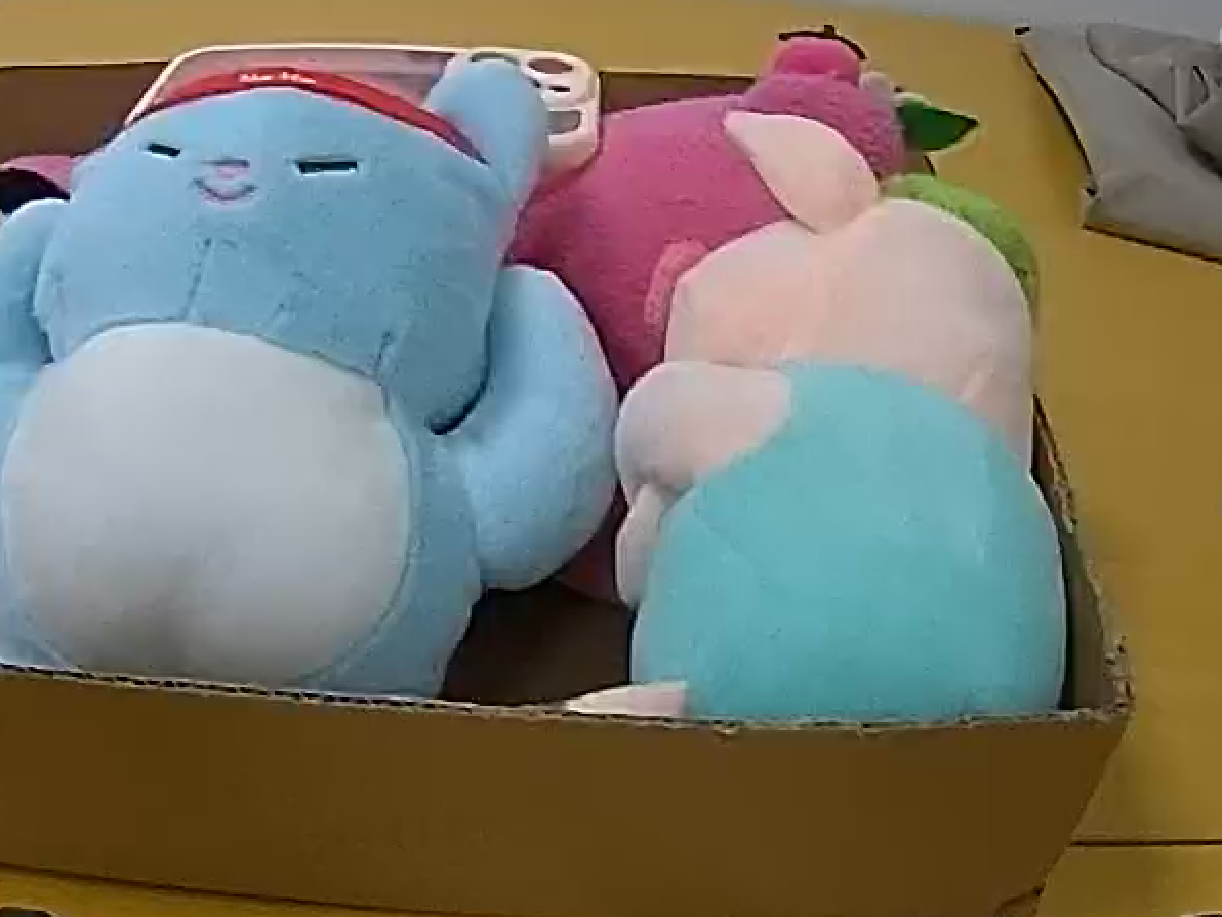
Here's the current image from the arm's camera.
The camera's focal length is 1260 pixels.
Of the two, the grey cloth bag near (1214, 152) and the cardboard box near (484, 801), the one nearest the camera is the cardboard box.
The light blue plush near (872, 569) is roughly 85 millimeters across.
Looking through the camera, the light blue plush near (872, 569) is about 239 millimeters away.
